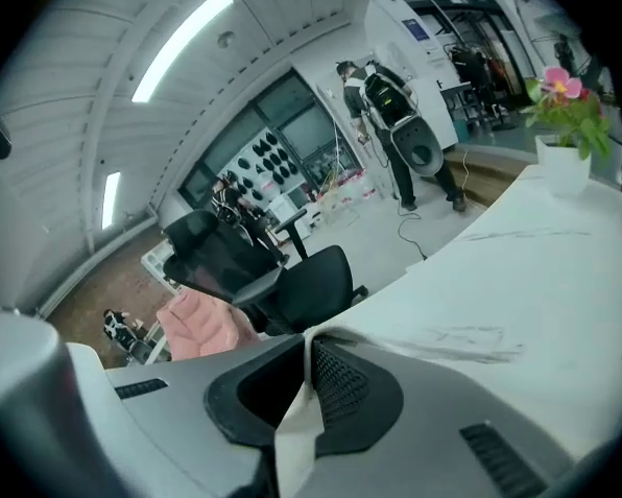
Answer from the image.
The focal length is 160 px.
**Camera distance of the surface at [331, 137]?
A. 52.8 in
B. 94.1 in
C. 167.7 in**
B

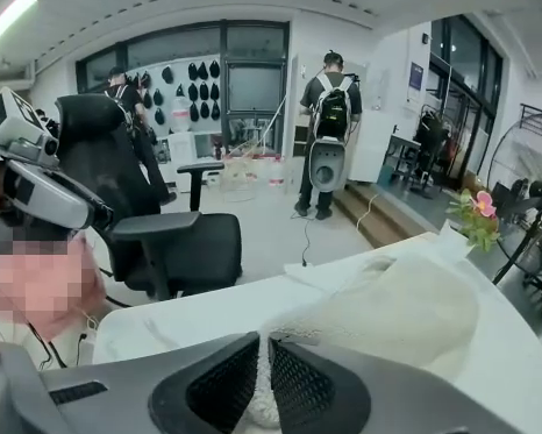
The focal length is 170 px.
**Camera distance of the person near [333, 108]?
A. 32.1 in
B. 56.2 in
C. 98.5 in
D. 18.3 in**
B

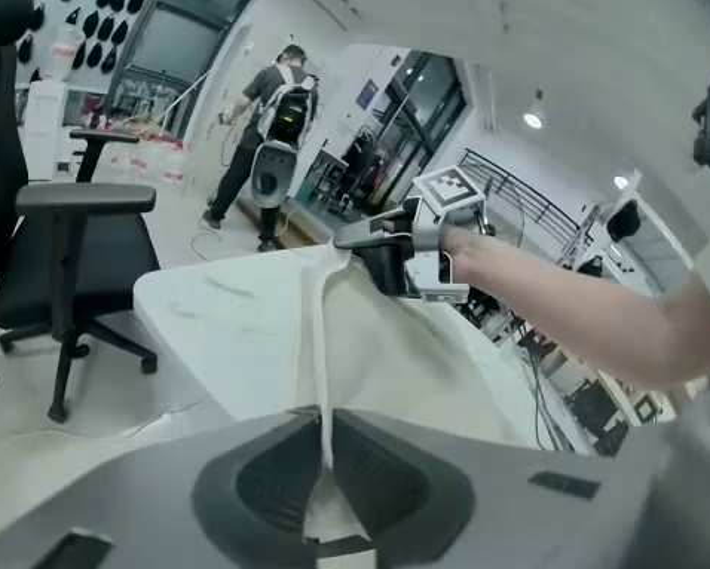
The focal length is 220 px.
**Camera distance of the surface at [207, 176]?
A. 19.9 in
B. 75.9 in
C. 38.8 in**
B

